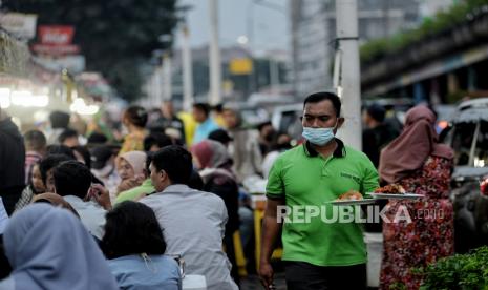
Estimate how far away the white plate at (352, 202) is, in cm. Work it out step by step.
Edge pixels: (329, 203), (375, 201)
Real span ≈ 26.9 cm
Apparent span = √((375 - 329)² + (203 - 201)²) = 46 px
Focal length ≈ 1290 px
Distance from the camera = focal length · real span / apparent span = 1290 · 26.9 / 46 = 754.4 cm
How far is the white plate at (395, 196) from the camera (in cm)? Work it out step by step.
Edge pixels: (369, 196), (424, 196)
Real span ≈ 33.5 cm
Apparent span = 424 - 369 = 55 px
Distance from the camera = focal length · real span / apparent span = 1290 · 33.5 / 55 = 785.7 cm
